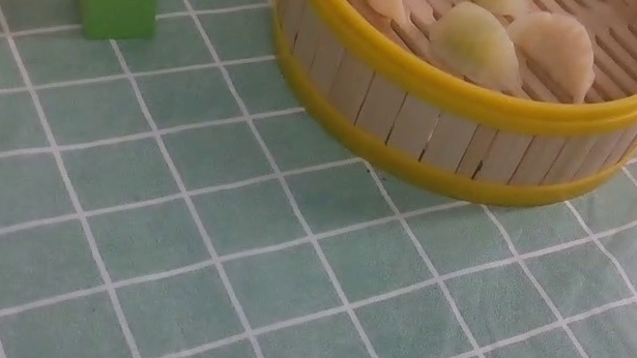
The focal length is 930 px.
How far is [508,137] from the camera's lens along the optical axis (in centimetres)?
44.0

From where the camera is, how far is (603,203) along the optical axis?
1.626 ft

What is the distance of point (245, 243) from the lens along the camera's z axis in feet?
1.393

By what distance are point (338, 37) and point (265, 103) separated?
0.192ft

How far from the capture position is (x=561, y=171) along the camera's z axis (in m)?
0.464

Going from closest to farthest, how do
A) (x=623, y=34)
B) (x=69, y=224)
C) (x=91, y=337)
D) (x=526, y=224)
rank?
1. (x=91, y=337)
2. (x=69, y=224)
3. (x=526, y=224)
4. (x=623, y=34)

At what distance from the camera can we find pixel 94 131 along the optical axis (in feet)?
1.469

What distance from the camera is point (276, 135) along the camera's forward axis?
1.557 feet

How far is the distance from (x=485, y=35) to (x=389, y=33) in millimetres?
50

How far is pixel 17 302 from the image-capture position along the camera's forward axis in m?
0.379

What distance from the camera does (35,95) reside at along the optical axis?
454mm

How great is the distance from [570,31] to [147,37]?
0.727ft

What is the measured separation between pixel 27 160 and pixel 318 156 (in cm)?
13.9

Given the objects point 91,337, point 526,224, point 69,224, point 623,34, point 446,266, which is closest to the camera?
point 91,337

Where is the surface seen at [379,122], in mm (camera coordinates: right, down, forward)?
(30, -27, 460)

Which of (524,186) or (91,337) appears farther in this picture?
(524,186)

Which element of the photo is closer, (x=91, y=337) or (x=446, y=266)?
(x=91, y=337)

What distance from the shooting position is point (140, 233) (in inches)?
16.33

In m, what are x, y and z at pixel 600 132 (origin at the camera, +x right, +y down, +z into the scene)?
(0.134, -0.022, 0.447)

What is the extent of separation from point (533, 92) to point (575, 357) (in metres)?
0.144

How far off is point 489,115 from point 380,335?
0.371ft

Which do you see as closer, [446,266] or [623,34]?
[446,266]

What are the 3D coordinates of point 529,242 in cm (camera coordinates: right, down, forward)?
(10.6, 3.2, 46.6)
